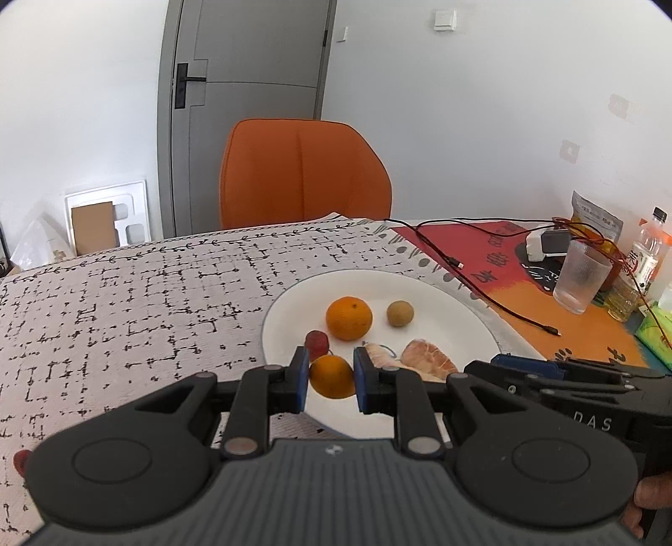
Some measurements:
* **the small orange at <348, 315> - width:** 4.1 centimeters
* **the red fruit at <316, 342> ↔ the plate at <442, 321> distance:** 13.3 centimeters
